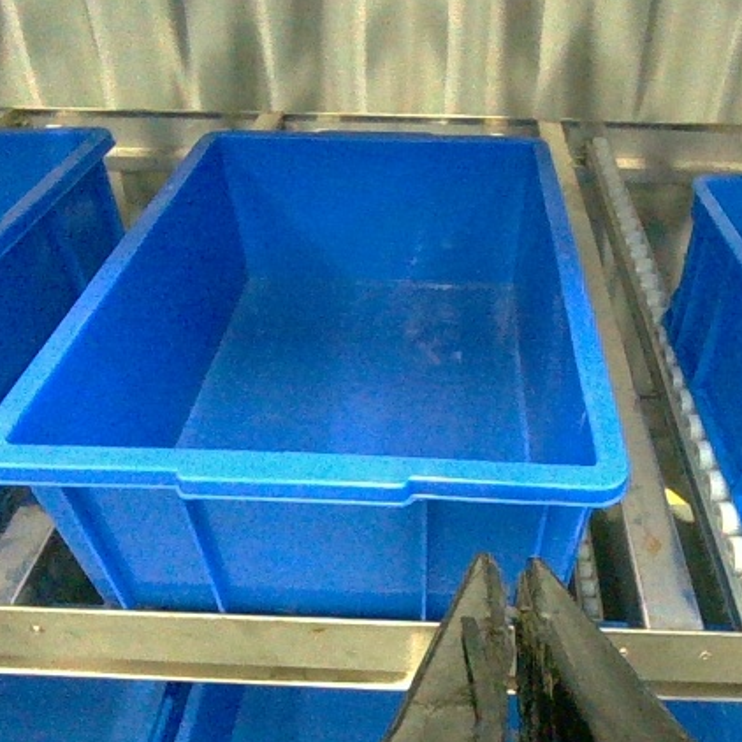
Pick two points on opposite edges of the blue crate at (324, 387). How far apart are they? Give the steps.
True span ≈ 35.8 cm
Edges: (28, 371), (606, 380)
Apparent span = √((606 − 28)² + (380 − 371)²) = 578 px
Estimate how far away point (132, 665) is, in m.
0.461
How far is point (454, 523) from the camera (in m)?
0.395
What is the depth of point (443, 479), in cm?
35.8
